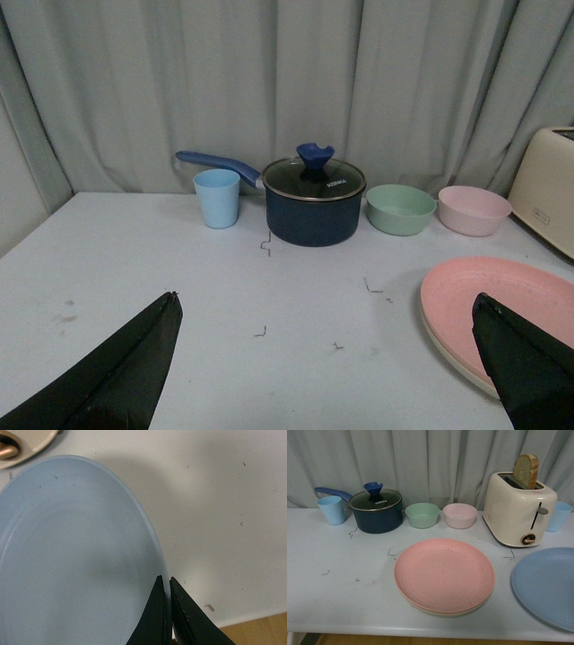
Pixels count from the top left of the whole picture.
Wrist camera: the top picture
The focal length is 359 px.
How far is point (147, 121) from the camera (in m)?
0.614
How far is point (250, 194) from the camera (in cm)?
72.4
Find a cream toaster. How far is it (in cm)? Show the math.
Pixel: (552, 179)
Edge pixels: (540, 129), (540, 235)
Apparent span = 235 - 129 = 106 px
Physical span ≈ 18.2 cm
Depth = focal length · physical span / apparent span = 359 · 18.2 / 106 = 61.6 cm
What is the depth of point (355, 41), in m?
0.549
